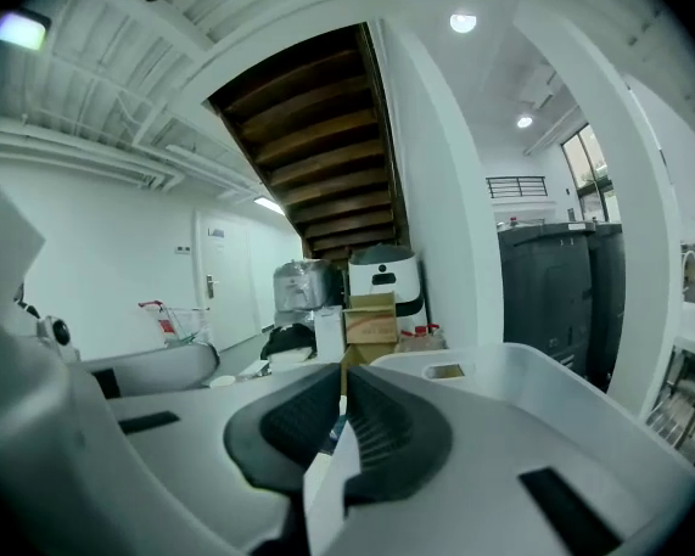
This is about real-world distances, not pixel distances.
How far is the point at (413,203) away from the point at (418,286)? 82 centimetres
Depth reading at the point at (304,358)? 111 centimetres
I'd like the distance from the camera to the point at (279,186). 176 centimetres
what is distance of the point at (413,203) to the camera 159 centimetres
depth check: the point at (373,360) vs the point at (413,232), which is farther the point at (413,232)
Compute the depth of the point at (242,113) in camera coordinates. 112 centimetres
